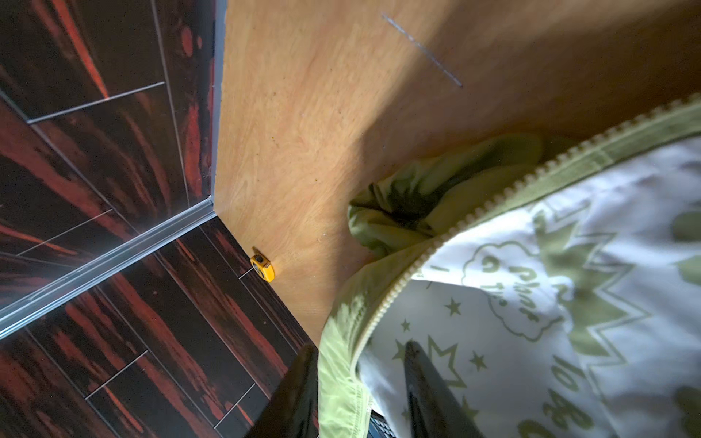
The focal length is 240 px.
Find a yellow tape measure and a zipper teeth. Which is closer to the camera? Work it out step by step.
Yellow tape measure: at (261, 263), depth ≈ 52.1 cm
Zipper teeth: at (566, 157), depth ≈ 8.6 cm
Compare the depths: 8.6 < 52.1
Closer: zipper teeth
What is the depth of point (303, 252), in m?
0.367
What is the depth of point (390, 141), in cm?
16.3
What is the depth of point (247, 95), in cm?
24.8
